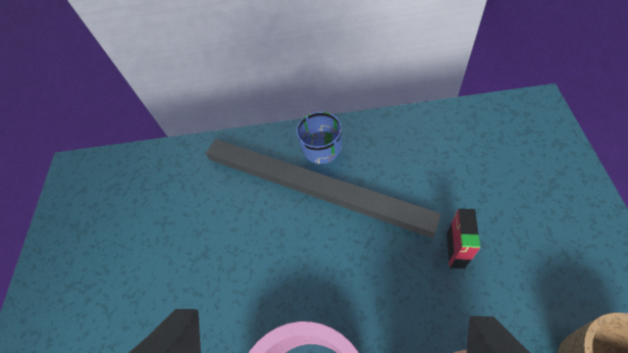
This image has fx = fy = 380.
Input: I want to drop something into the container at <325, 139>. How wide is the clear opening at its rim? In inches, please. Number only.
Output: 1.7
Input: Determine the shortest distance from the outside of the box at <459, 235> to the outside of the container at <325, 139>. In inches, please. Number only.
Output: 5.2
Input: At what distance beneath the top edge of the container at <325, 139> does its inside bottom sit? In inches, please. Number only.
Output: 1.2
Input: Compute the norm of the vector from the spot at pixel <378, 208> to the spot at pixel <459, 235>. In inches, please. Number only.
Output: 3.2
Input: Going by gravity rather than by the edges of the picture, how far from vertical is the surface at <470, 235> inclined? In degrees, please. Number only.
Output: 90
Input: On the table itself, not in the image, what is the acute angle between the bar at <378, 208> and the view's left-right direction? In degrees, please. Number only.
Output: 25
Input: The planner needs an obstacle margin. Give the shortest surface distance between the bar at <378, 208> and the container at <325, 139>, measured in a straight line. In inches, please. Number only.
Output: 0.6
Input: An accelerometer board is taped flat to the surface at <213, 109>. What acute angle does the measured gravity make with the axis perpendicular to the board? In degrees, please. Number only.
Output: 90
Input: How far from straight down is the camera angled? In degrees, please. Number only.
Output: 32
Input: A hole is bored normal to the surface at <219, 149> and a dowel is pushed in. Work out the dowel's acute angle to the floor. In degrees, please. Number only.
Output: 90
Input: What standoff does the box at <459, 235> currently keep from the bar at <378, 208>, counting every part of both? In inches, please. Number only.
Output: 0.4
